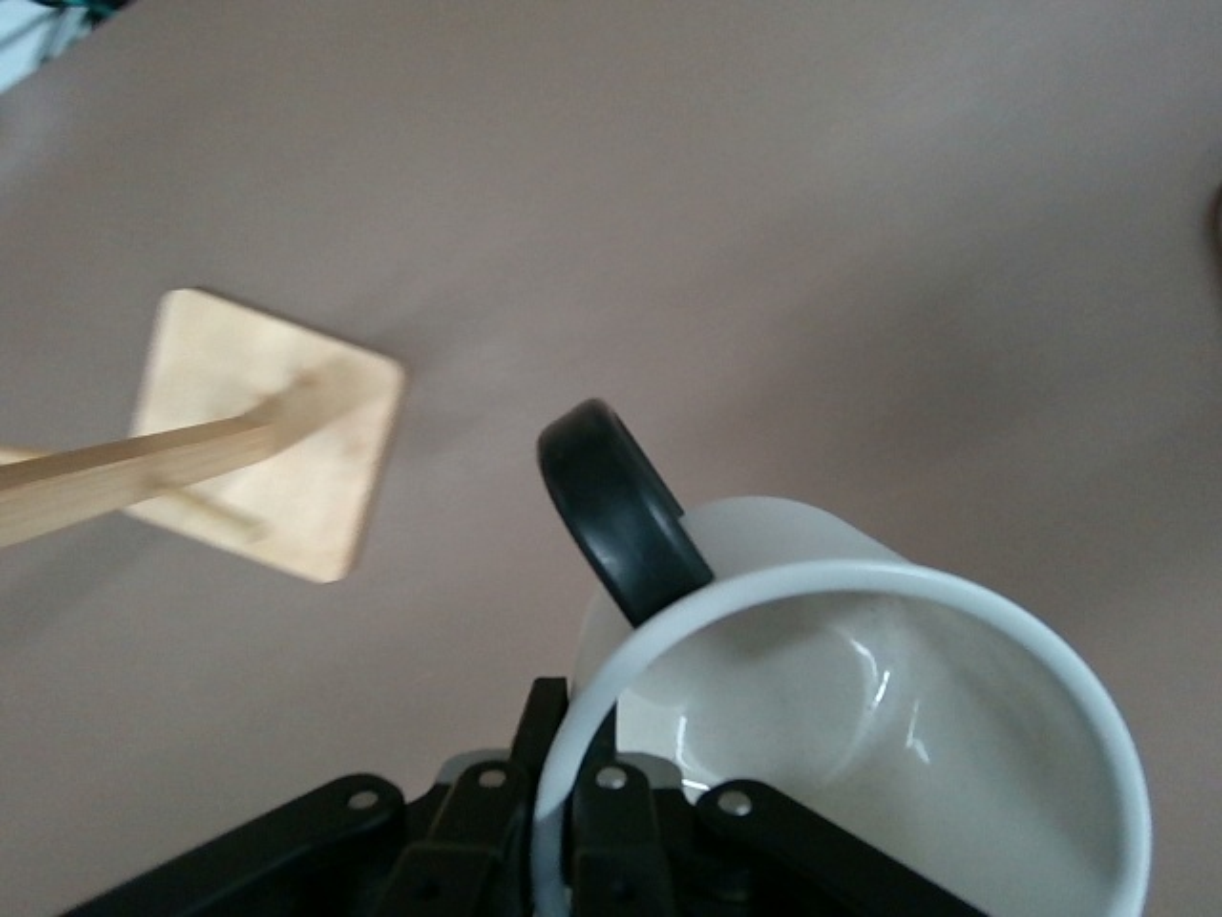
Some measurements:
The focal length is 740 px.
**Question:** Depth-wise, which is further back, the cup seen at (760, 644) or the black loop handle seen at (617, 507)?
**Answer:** Ranking the cup seen at (760, 644) and the black loop handle seen at (617, 507) by depth, the farther comes out as the cup.

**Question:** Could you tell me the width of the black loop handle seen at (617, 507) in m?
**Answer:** The width across the black loop handle seen at (617, 507) works out to 0.017 metres.

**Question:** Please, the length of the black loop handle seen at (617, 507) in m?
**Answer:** The estimated length of the black loop handle seen at (617, 507) is 0.036 metres.

